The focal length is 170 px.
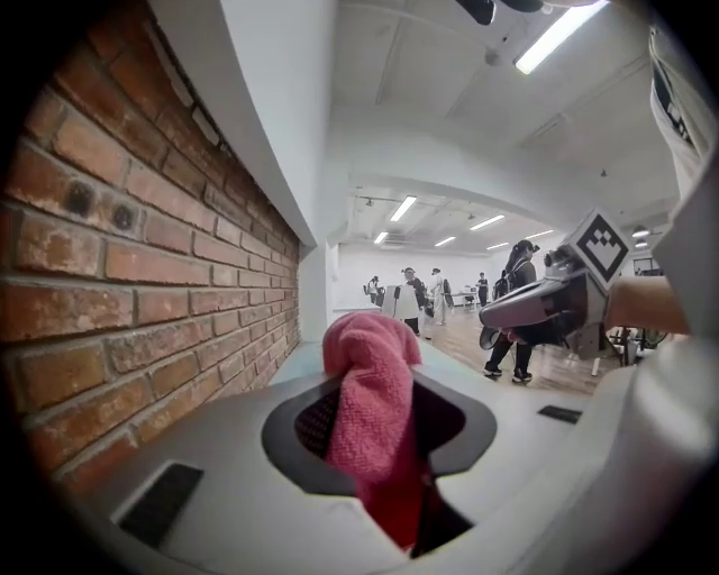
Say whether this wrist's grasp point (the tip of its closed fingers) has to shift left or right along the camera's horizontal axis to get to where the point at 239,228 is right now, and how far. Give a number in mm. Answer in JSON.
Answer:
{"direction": "left", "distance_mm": 381}

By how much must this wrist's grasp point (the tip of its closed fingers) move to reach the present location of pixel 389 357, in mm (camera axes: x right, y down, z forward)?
(3, -13, -25)

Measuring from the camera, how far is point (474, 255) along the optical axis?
488.3 centimetres

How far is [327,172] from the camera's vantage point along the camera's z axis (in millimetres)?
1190

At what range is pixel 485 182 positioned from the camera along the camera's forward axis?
161.6 cm

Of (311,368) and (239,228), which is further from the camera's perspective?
(311,368)

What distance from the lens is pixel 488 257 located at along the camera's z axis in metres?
4.89

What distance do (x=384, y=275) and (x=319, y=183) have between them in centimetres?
392.3

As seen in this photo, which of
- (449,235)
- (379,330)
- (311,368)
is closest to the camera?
(379,330)

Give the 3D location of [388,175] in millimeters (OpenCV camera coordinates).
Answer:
(176, -972, 1397)

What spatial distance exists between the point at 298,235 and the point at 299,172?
0.41 meters

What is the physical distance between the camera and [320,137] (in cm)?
94.2

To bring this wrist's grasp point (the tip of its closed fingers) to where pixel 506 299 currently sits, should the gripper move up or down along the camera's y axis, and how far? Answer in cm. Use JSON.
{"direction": "up", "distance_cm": 3.4}

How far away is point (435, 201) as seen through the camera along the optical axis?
3457mm

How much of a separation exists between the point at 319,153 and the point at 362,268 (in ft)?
12.85

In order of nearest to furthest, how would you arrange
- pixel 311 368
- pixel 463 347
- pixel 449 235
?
pixel 311 368
pixel 463 347
pixel 449 235

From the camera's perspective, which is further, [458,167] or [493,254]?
[493,254]

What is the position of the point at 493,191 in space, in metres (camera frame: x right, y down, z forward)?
(1.505, -1.095, 1.630)

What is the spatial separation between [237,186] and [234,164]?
0.06 metres

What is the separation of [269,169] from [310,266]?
82.8 centimetres

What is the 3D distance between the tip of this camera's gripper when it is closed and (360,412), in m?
0.04

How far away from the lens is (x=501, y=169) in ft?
5.58

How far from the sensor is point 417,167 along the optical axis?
4.752 feet

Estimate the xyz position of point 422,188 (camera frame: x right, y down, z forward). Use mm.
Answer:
(560, -976, 1587)

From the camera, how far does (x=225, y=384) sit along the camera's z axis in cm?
29.8

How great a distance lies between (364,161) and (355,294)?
3.73 m

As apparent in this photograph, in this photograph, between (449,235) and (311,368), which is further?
(449,235)
